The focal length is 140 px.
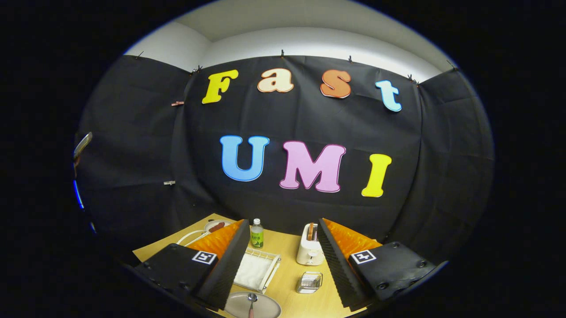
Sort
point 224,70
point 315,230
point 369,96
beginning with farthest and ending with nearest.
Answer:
1. point 224,70
2. point 369,96
3. point 315,230

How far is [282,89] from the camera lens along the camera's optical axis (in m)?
0.787

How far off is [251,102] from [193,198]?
3.007 feet

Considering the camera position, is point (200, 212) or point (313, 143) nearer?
point (313, 143)

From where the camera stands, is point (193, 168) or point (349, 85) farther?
point (193, 168)

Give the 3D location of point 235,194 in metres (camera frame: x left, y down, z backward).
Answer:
(0.324, 0.221, -0.867)

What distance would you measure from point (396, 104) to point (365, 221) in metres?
0.927

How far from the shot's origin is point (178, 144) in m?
0.864

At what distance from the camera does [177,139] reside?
856 millimetres

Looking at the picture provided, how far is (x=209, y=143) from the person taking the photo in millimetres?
867

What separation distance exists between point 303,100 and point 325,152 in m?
0.368

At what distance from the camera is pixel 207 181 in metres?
0.898

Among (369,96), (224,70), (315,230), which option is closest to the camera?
(315,230)

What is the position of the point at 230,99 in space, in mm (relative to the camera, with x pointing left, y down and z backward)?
(380, -503, -829)

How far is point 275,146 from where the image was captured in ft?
2.652

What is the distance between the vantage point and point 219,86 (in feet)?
2.755

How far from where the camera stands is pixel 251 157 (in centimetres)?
83.0

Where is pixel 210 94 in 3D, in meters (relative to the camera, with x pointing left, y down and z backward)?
(0.572, -0.606, -0.852)

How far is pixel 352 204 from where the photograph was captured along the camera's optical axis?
775 millimetres

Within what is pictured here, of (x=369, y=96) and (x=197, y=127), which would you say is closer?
(x=369, y=96)

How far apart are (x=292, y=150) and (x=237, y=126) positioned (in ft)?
1.270

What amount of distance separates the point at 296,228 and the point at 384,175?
2.186 ft

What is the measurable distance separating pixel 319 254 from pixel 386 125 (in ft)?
2.876
